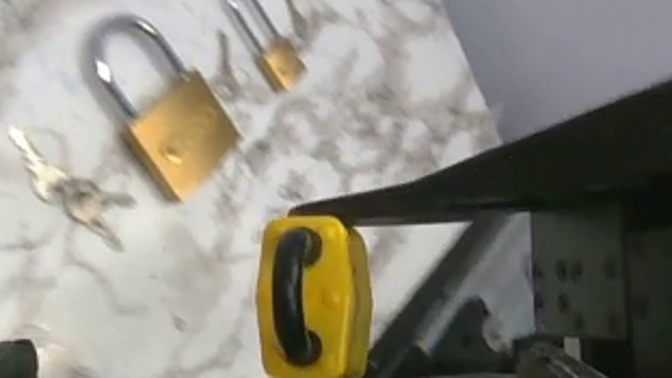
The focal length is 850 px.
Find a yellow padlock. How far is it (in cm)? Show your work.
Location: (312, 275)
Edge pixels: (258, 300), (370, 300)
Apparent span = 370 - 258 = 112 px
Actual span ≈ 3.1 cm
Depth = focal length * actual span / apparent span = 850 * 3.1 / 112 = 23.5 cm
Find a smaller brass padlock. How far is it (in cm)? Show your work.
Location: (182, 137)
Edge pixels: (99, 23), (211, 171)
Apparent span = sqrt((211 - 99)^2 + (171 - 23)^2) = 186 px
Actual span ≈ 10.1 cm
Depth = focal length * actual span / apparent span = 850 * 10.1 / 186 = 46.2 cm
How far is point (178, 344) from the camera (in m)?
0.467
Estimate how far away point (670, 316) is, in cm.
20.2
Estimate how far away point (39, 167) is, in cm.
42.0
